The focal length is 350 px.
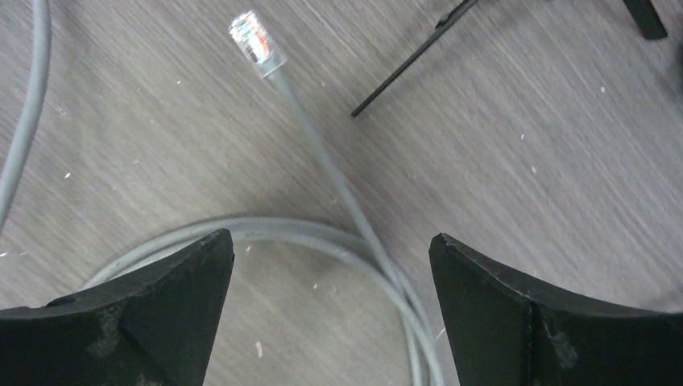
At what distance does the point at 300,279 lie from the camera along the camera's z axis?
0.20 meters

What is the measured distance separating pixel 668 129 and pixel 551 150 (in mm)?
80

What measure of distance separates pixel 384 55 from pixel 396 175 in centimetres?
6.8

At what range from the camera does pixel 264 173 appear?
7.71 inches

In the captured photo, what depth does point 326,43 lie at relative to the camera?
0.19 metres

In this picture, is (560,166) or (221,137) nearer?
(221,137)

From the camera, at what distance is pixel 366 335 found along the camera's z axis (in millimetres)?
212

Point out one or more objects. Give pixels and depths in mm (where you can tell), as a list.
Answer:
- table (523, 161): 210 mm
- grey cable (324, 161)
- plug (256, 42): 186 mm
- microphone stand (403, 68): 181 mm

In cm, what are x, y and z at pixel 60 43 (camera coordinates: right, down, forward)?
(-14.3, -8.0, 17.9)

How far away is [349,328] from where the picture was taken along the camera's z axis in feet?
0.69

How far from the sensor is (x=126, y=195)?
19.0 centimetres

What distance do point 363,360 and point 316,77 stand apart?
0.561ft

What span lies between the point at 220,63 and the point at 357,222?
0.380 feet

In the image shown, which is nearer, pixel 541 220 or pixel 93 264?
pixel 93 264

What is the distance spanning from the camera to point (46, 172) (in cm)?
18.5

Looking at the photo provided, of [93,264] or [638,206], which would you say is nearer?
[93,264]

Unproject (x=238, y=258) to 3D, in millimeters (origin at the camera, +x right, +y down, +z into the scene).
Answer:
(-56, 35, 200)

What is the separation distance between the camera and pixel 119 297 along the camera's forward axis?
7.6 cm
